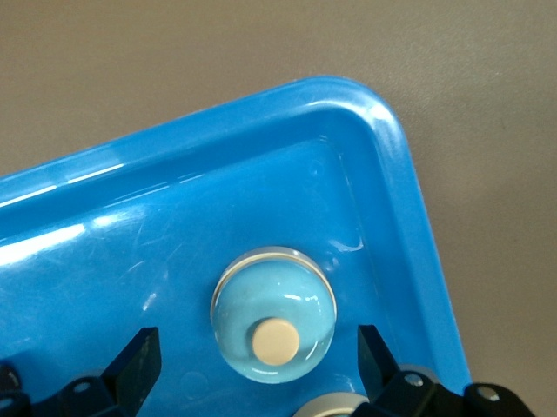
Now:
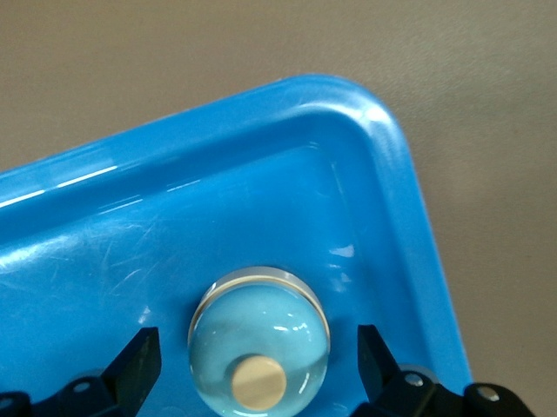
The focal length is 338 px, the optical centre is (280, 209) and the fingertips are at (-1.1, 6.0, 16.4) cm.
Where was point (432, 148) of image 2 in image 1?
[429, 142]
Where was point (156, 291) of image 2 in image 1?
[181, 267]
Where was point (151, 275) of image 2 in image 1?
[178, 253]
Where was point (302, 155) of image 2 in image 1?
[313, 147]
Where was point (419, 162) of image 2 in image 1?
[417, 154]
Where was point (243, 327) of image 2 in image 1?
[260, 296]
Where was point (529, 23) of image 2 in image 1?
[516, 31]
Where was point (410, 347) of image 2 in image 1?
[411, 337]
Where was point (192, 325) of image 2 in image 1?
[214, 297]
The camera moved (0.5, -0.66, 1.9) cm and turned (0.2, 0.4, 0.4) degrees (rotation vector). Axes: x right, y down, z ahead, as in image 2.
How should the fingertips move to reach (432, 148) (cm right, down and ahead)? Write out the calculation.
Match in image 1: (429, 142)
Lens distortion: small
With the camera's turn undone = (429, 142) rotated by (-0.2, -0.4, -0.4) degrees = (426, 142)
Parallax in x = 426 - 432 = -6 px, too small to triangulate
Estimated depth ~ 15.6 cm
Right of the camera = (x - centre x) * depth / focal length = (432 - 280) * 15.6 / 338 = 7.0 cm
Down from the camera = (y - centre y) * depth / focal length = (148 - 209) * 15.6 / 338 = -2.8 cm
From the fingertips = (right, down, depth) - fingertips = (7.0, -2.8, 15.6) - (-1.1, 6.0, 16.4) = (8.1, -8.8, -0.8) cm
Would closing now pinch that exact spot? no
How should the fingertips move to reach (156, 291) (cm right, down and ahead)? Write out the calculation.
Match in image 1: (181, 267)
Lens distortion: small
With the camera's turn undone = (181, 267) rotated by (-0.2, -0.4, -0.4) degrees = (179, 269)
Parallax in x = 179 - 156 = 23 px
Pixels from centre = 179 - 280 = -101 px
Depth = (focal length * move right - pixels from centre * move ahead) / parallax = (338 * 0.5 - (-101) * 1.9) / 23 = (169 - (-191.9)) / 23 = 360.9 / 23 = 15.7 cm
Right of the camera = (x - centre x) * depth / focal length = (156 - 280) * 15.7 / 338 = -5.8 cm
Down from the camera = (y - centre y) * depth / focal length = (291 - 209) * 15.7 / 338 = 3.8 cm
From the fingertips = (right, down, depth) - fingertips = (-5.8, 3.8, 15.7) - (-1.1, 6.0, 16.4) = (-4.7, -2.2, -0.7) cm
Would closing now pinch that exact spot? no
